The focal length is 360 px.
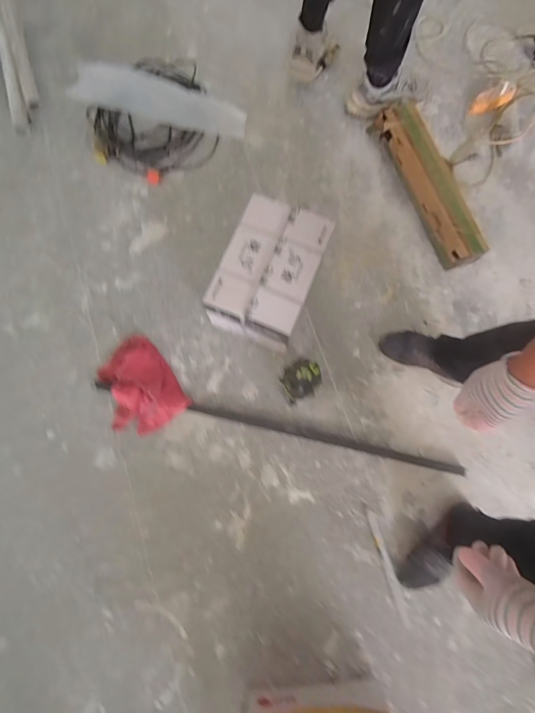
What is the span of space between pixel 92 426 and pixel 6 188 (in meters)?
0.836

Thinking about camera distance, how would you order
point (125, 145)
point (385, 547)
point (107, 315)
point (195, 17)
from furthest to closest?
point (195, 17) → point (125, 145) → point (107, 315) → point (385, 547)

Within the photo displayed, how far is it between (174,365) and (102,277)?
15.18 inches

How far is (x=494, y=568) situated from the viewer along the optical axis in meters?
0.446

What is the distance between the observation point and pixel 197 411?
3.462 feet

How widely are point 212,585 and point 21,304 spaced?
3.477 feet

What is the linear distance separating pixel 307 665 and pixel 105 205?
1.491 metres

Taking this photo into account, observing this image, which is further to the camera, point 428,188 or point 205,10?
point 205,10

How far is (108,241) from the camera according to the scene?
119.4 centimetres

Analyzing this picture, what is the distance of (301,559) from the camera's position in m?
0.993

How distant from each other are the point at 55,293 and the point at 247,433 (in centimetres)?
74.3

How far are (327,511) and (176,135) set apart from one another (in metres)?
1.331

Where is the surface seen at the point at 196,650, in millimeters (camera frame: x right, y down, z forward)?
(-182, 760, 928)

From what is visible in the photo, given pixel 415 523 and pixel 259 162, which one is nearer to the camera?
pixel 415 523

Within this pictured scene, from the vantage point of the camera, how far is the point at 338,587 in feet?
3.218

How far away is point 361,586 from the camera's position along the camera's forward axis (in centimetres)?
98.2

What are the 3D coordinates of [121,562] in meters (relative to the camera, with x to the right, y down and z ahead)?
(-0.397, 0.559, 0.978)

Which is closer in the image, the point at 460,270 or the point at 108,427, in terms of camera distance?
the point at 108,427

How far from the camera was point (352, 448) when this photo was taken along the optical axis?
1045 millimetres

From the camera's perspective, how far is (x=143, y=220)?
47.22 inches

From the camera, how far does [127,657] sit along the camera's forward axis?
0.927 m

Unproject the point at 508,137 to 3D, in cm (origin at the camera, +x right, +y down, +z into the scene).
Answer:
(84.4, -76.8, 126.0)

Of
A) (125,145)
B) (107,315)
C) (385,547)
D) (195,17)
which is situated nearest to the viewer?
(385,547)
